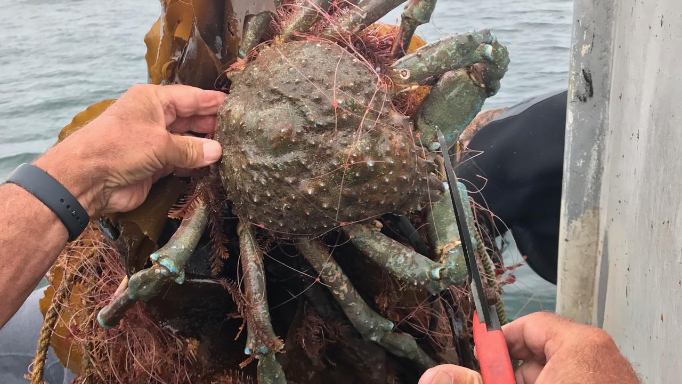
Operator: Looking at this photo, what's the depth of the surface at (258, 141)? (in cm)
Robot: It's about 46.4 centimetres away.
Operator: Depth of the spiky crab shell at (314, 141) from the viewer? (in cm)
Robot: I'd estimate 45.5 centimetres.
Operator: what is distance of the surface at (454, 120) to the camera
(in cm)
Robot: Roughly 51.8 centimetres from the viewpoint.
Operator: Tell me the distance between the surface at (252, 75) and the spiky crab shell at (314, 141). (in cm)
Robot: About 7.7 centimetres.
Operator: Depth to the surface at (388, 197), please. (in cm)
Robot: Depth: 47.3 centimetres.
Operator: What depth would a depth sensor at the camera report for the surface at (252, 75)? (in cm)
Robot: 47.7 centimetres, roughly.
